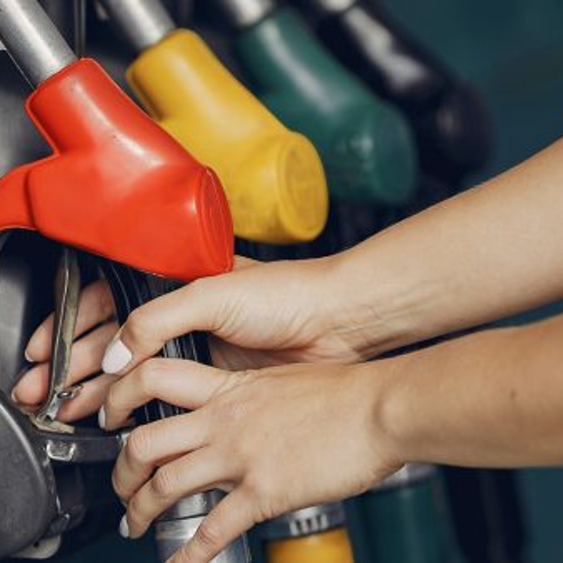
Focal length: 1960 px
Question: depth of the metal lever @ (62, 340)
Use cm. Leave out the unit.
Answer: 115.4

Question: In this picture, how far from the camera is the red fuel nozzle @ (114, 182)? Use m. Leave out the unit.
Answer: 1.092

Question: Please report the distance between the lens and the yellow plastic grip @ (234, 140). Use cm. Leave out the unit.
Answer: 119.2

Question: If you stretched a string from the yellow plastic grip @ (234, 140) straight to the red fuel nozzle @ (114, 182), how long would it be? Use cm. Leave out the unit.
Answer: 12.4

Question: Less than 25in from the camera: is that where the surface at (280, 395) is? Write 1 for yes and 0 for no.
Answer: 0

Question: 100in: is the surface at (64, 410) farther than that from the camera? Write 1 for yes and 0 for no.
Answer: 0

